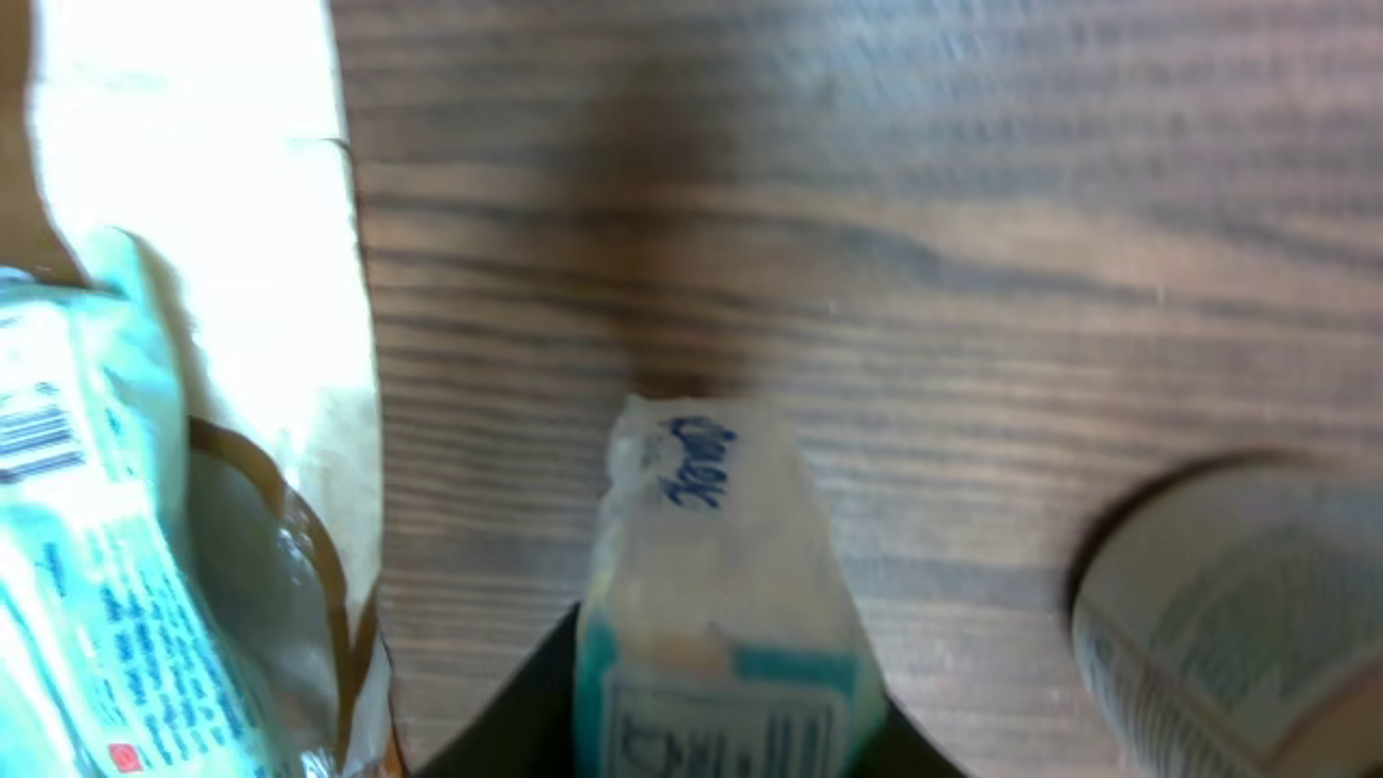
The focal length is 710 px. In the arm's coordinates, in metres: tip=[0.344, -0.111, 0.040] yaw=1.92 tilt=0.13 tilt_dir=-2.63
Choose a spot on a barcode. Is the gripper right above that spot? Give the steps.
Barcode: at (39, 450)
Spot straight below the gripper: (693, 484)
Offset right in the image ≈ -0.097 m
Offset up in the image ≈ 0.019 m
Image right, in the arm's axes = (cos(yaw), sin(yaw)) = (cos(1.92), sin(1.92)) = (-0.342, 0.940)
Image up, in the arm's axes = (-sin(yaw), cos(yaw)) = (-0.940, -0.342)
Move = offset right × image right + offset up × image up = -0.097 × (-0.342, 0.940) + 0.019 × (-0.940, -0.342) = (0.015, -0.098) m
New position = tip + move = (0.344, -0.111) + (0.015, -0.098) = (0.359, -0.209) m
Distance to move = √(0.015² + (-0.098)²) = 0.099 m
Lined up (within 0.02 m)? 0.099 ≥ 0.02, so no
